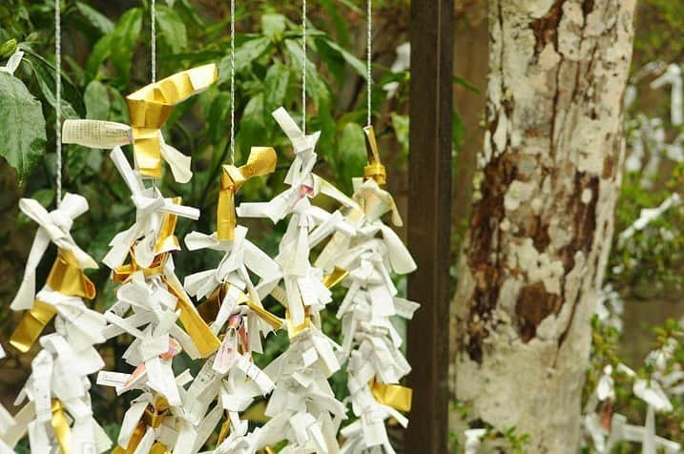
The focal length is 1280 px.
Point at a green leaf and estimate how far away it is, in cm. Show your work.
Position in the image: (125, 41)
Endpoints: (119, 76), (132, 9)
Size in pixels = √((132 − 119)² + (76 − 9)²) = 68 px
Real size ≈ 6.6 cm
Distance from the camera = focal length × real size ÷ size in pixels = 1280 × 6.6 ÷ 68 = 124.2 cm
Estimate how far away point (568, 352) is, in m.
1.287
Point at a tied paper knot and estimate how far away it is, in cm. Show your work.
Position in the image: (146, 124)
Endpoints: (64, 141), (215, 80)
Size in pixels = √((215 − 64)² + (141 − 80)²) = 163 px
Real size ≈ 10.8 cm
Distance from the camera = focal length × real size ÷ size in pixels = 1280 × 10.8 ÷ 163 = 84.8 cm
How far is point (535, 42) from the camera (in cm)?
122.5
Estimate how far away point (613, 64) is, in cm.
123.5
